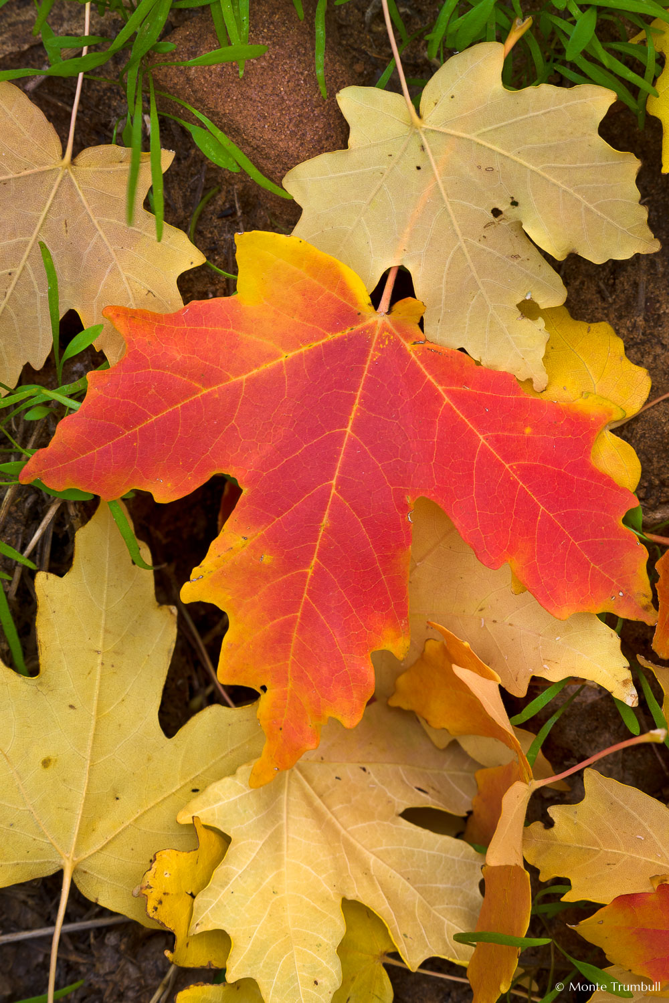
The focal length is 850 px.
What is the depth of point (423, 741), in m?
0.158
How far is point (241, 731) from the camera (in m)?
0.151
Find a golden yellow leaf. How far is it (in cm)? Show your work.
Location: (473, 198)
Edge pixels: (287, 174), (648, 229)
Span in the image = sqrt((648 - 287)**2 + (229 - 174)**2) = 365 px
Actual span ~ 5.9 cm
Depth = focal length * actual span / span in the image = 850 * 5.9 / 365 = 13.7 cm
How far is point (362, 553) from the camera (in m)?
0.132
